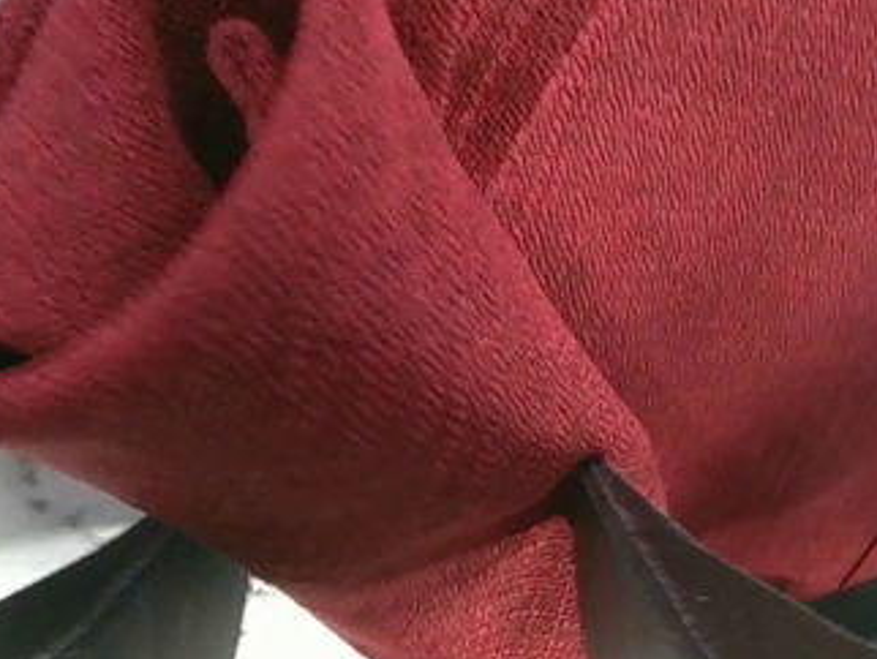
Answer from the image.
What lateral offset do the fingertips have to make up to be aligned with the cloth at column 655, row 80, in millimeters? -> Best guess: 32 mm to the right.
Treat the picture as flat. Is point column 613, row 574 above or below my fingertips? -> Point column 613, row 574 appears below the fingertips in the picture.
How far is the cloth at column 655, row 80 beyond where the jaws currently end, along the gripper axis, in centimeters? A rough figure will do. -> 3 cm.
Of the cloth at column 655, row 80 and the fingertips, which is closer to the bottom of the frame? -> The fingertips are closer to the bottom edge than the cloth at column 655, row 80.
